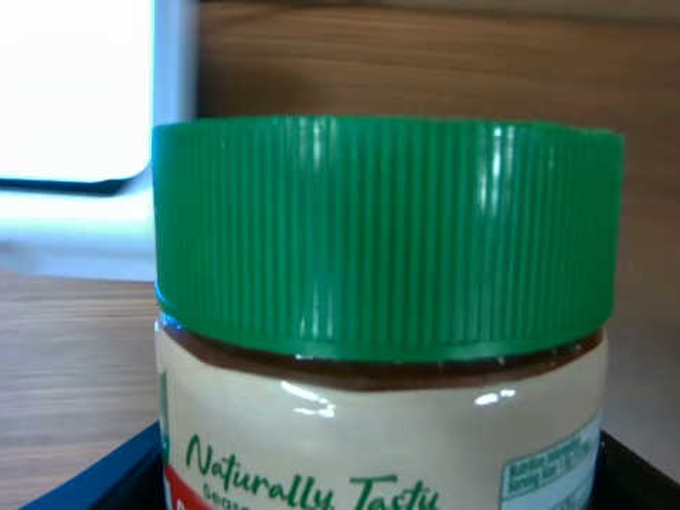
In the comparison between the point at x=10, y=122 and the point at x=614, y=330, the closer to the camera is the point at x=10, y=122.
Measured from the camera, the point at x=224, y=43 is 266 mm away.
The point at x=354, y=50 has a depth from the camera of 269 mm.
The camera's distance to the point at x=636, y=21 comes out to 281 mm.
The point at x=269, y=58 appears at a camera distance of 265 mm.
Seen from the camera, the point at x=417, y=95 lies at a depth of 265 mm.
